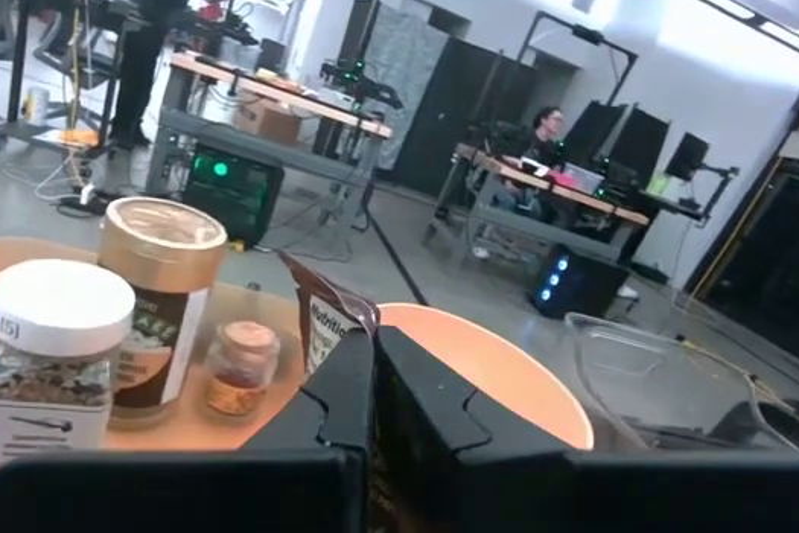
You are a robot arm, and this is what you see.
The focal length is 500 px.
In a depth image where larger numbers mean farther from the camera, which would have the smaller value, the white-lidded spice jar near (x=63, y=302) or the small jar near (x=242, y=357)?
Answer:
The white-lidded spice jar.
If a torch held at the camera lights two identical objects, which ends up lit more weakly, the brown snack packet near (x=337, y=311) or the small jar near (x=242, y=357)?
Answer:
The small jar.
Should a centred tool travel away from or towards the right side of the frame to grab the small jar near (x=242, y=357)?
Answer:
Away from.
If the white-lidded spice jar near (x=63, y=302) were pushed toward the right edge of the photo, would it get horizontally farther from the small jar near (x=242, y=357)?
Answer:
No.
